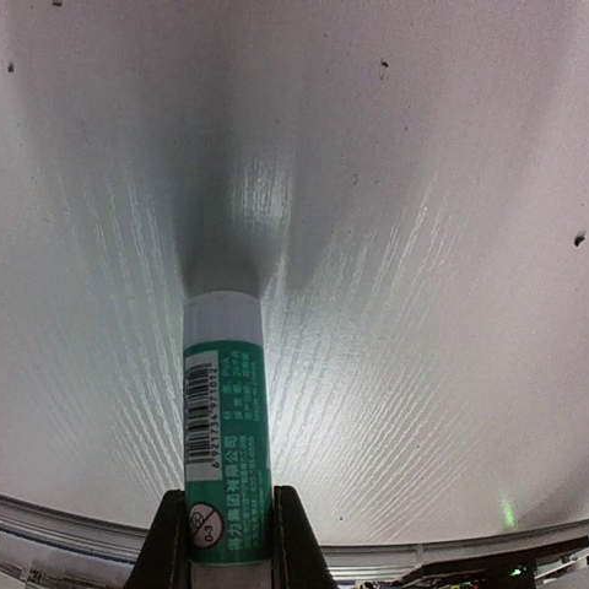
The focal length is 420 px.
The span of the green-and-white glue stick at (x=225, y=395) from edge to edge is 18 mm.
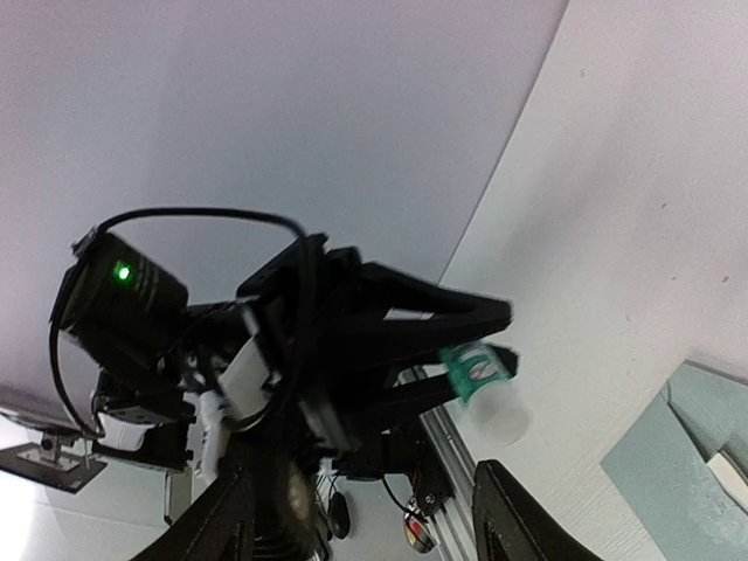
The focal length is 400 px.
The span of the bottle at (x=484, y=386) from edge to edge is 19 mm.
